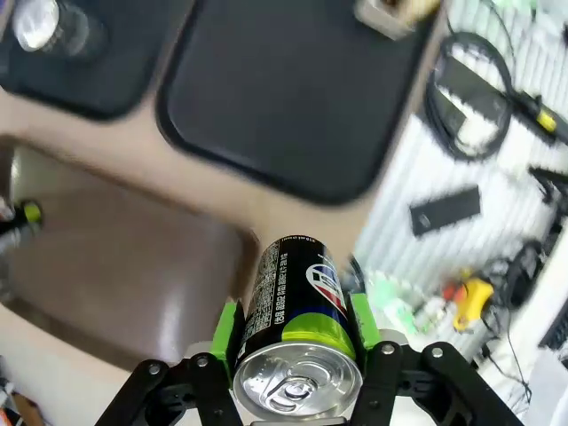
1. Depth check: is pixel (120, 171) in front of pixel (100, 362) from the camera's point of view? True or false?
true
2. Depth check: is pixel (134, 96) in front of pixel (335, 221) from the camera's point of view? True or false?
true
3. Depth check: is pixel (252, 219) in front of pixel (314, 364) from the camera's point of view? True or false?
false
4. Does pixel (14, 240) fall at a range of less than 100 mm from the camera? True or false?
false
